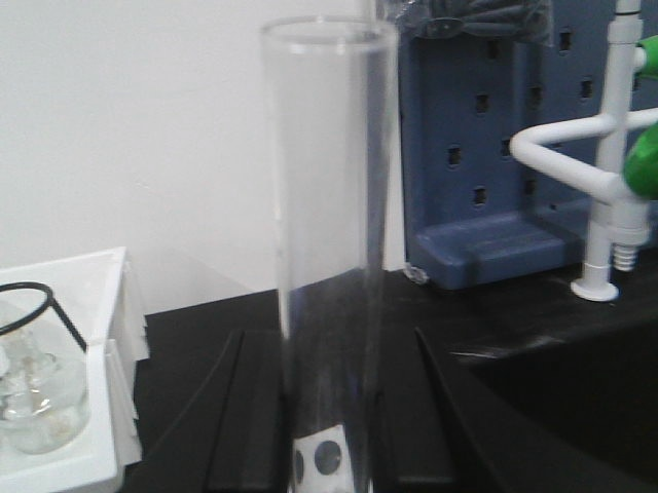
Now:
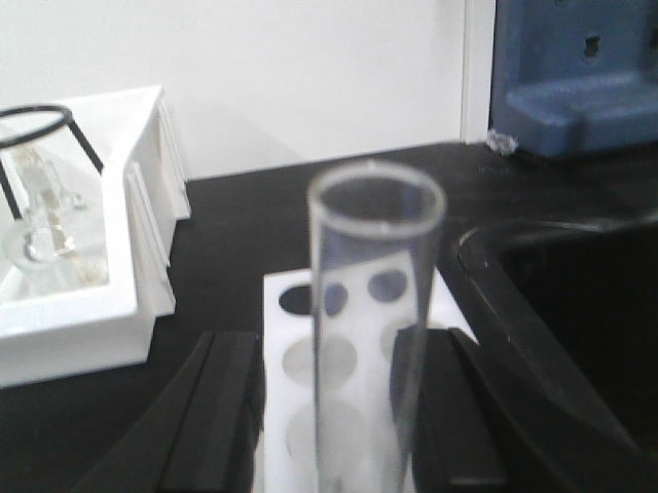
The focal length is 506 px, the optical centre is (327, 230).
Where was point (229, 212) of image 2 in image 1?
[184, 350]
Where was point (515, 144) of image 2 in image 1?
[426, 277]
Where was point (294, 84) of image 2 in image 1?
[240, 231]
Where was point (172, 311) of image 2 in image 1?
[139, 459]
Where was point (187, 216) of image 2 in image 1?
[147, 356]
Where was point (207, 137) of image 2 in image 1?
[162, 278]
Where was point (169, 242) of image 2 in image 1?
[132, 385]
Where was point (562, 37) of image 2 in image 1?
[456, 190]
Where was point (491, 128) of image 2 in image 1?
[407, 260]
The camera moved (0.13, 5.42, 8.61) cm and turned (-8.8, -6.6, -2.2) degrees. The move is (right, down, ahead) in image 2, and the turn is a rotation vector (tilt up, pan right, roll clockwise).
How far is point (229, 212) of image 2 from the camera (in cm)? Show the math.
Match in image 1: (184, 350)
Lens distortion: small
With the camera's turn undone = (184, 350) rotated by (8.8, 6.6, 2.2) degrees = (245, 264)
Disparity in y = 264 - 212 = 52 px
Pixels from centre = 264 - 230 = 34 px
Depth = (focal length × move down - pixels from centre × move ahead) / disparity = (506 × 5.42 - 34 × 8.61) / 52 = (2742.52 - 292.74) / 52 = 2449.78 / 52 = 47.1 cm
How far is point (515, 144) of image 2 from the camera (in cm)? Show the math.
Match in image 1: (426, 277)
Lens distortion: small
With the camera's turn undone = (426, 277) rotated by (8.8, 6.6, 2.2) degrees = (487, 204)
Disparity in y = 204 - 144 = 60 px
Pixels from centre = 204 - 230 = -26 px
Depth = (focal length × move down - pixels from centre × move ahead) / disparity = (506 × 5.42 - (-26) × 8.61) / 60 = (2742.52 - (-223.86)) / 60 = 2966.38 / 60 = 49.4 cm
